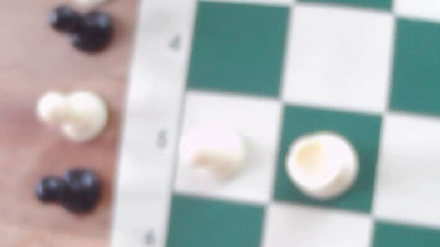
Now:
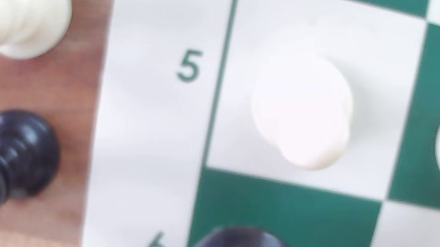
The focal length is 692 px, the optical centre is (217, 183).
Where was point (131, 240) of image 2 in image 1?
[137, 235]
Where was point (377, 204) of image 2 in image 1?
[265, 205]
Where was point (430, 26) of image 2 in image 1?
[285, 104]
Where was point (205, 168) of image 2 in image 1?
[173, 192]
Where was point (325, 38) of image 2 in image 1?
[228, 117]
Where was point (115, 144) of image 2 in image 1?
[129, 183]
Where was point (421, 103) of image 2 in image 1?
[284, 146]
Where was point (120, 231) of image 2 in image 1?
[132, 231]
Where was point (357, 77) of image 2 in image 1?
[247, 136]
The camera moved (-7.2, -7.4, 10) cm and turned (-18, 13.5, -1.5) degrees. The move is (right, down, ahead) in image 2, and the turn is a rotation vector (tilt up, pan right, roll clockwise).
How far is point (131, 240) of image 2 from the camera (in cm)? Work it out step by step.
Match in image 1: (137, 235)
Lens distortion: small
Corrected for the turn = (137, 235) rotated by (18, -13.5, 1.5) degrees = (-41, 5)
Disparity in y = 5 - 240 = -235 px
Pixels from centre = 5 - 183 = -178 px
Depth = (focal length * move down - pixels from centre * move ahead) / disparity = (692 * (-7.4) - (-178) * 10) / (-235) = (-5120.8 - (-1780)) / (-235) = -3340.8 / (-235) = 14.2 cm
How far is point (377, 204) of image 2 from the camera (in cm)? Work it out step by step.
Match in image 1: (265, 205)
Lens distortion: too large to triangulate
Depth ≈ 13.7 cm
